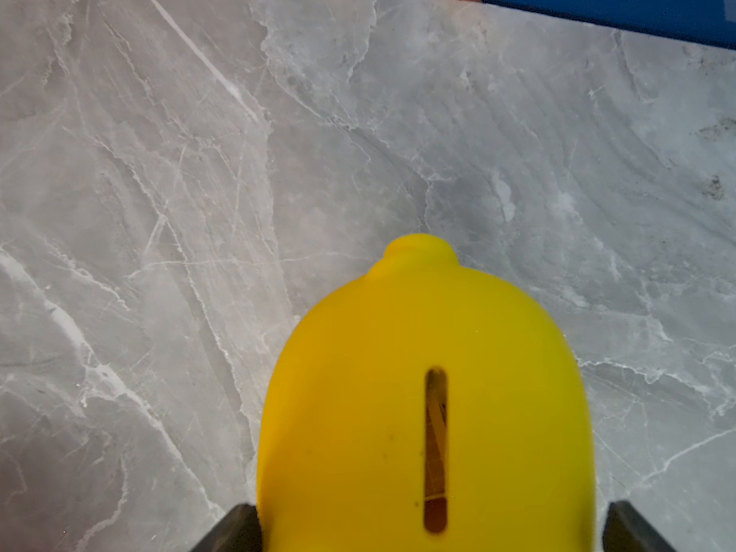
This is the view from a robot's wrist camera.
the depth at point (59, 132)? Round it. Tell me briefly. -> That's 22cm.
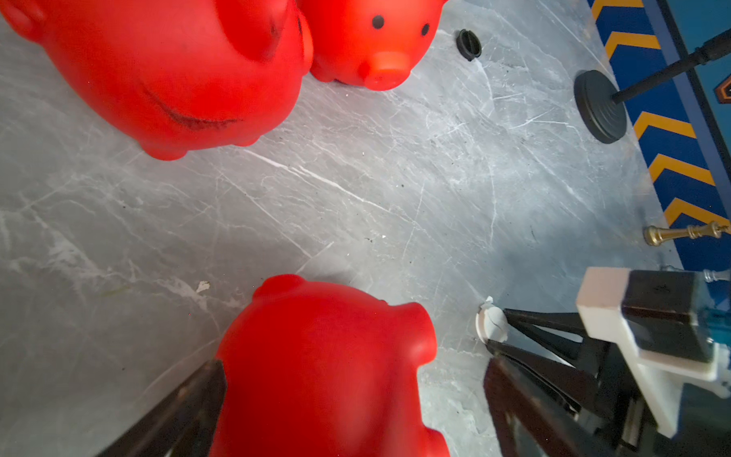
the depth at point (109, 342)? Round it. Tell me briefly. -> That's 14cm.
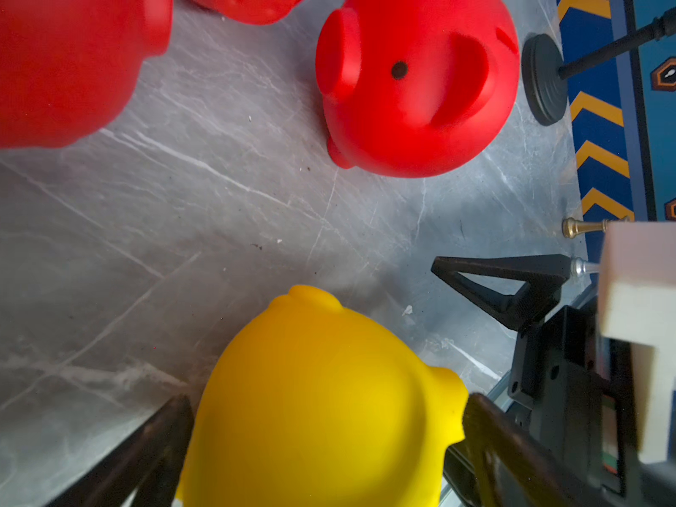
the depth at point (372, 141)? Round it. Tell me briefly. -> That's 15cm.
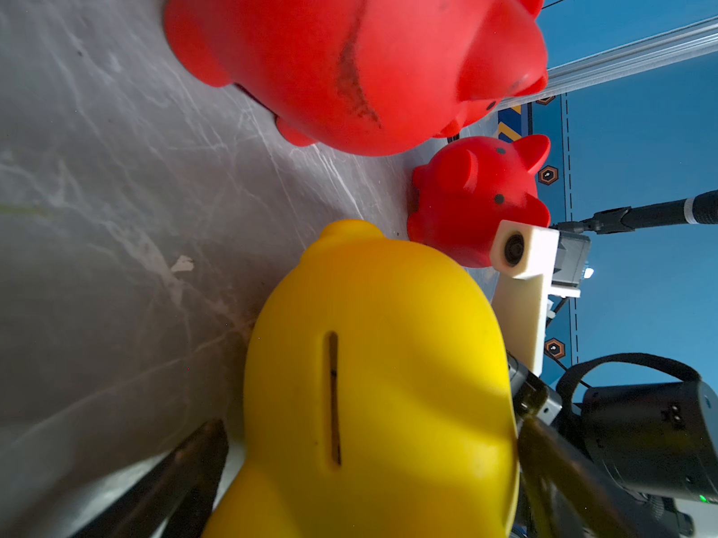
the depth at point (168, 514)? Round it. Tell me briefly. -> That's 7cm.
